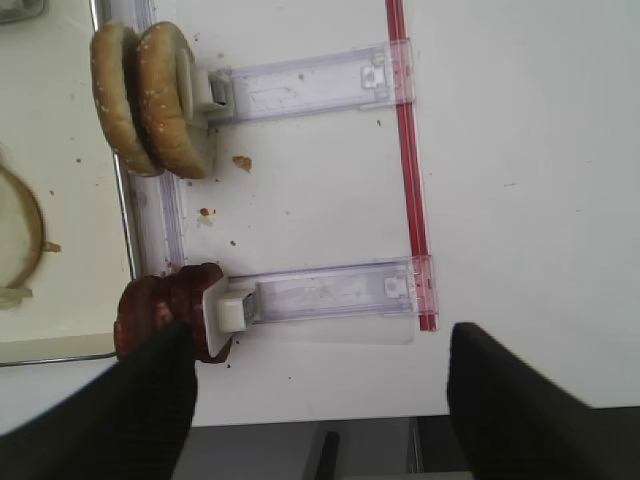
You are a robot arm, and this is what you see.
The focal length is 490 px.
how far to the red strip at (416, 229) from the fingertips
Round it. Spell it out.
Twenty-one centimetres
